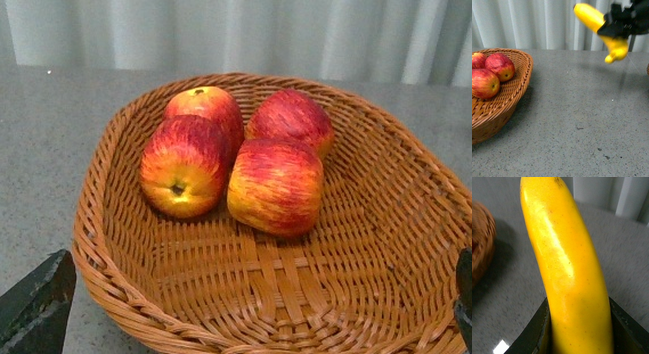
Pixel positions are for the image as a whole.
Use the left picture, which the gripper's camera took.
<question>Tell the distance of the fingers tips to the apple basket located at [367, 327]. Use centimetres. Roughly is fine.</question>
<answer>It measures 19 centimetres.</answer>
